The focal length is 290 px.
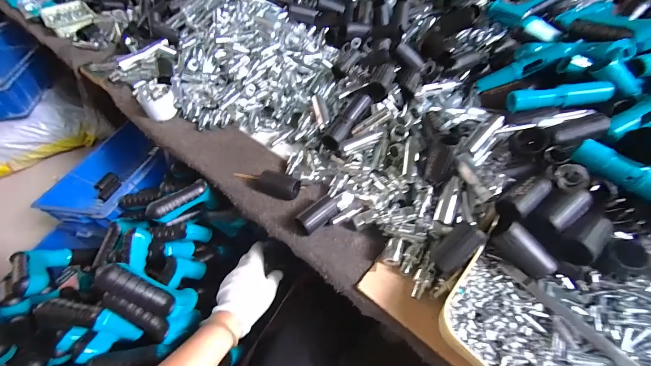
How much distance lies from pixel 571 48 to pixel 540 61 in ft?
0.128

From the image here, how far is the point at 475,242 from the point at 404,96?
30.2 centimetres

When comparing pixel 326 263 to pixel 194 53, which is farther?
pixel 194 53

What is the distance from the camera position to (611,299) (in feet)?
0.960

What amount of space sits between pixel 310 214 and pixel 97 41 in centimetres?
90.8

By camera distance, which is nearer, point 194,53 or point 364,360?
point 194,53

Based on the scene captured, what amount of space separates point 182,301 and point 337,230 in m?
0.247

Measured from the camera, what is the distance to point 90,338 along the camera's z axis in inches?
16.26

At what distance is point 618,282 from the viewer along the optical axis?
302 mm

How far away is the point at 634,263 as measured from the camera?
294 mm

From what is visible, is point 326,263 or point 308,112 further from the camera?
point 308,112

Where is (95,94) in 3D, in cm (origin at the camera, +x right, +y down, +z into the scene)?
(-110.5, -42.4, 138.9)

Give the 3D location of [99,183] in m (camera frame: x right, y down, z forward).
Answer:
(-0.701, 0.002, 0.897)

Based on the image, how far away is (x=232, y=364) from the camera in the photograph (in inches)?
19.32

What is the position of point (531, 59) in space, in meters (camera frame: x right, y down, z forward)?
(0.326, -0.195, 0.457)

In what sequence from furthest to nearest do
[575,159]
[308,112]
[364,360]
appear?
[364,360], [308,112], [575,159]

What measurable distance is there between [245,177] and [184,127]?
0.204 metres

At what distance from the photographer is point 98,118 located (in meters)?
1.417

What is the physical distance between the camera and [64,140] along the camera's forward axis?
1402 millimetres

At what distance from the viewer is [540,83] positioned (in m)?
0.455

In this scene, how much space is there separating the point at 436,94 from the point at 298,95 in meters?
0.264

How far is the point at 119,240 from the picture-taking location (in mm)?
585

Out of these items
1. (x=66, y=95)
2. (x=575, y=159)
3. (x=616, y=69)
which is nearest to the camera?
(x=575, y=159)
